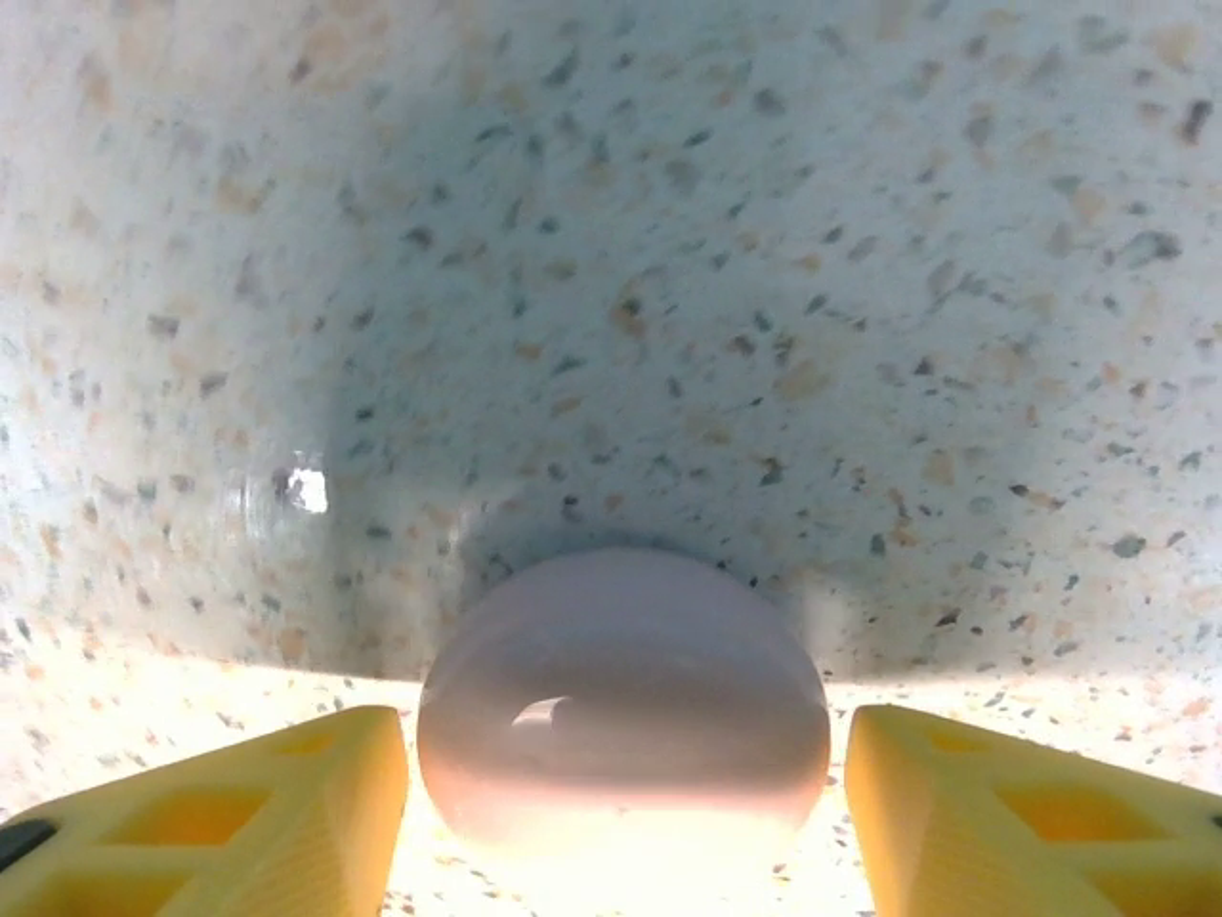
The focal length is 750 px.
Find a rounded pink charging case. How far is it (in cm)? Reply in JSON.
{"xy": [621, 669], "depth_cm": 7.9}
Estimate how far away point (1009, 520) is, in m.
0.09
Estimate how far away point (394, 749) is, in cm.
8.9
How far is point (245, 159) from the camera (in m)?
0.07
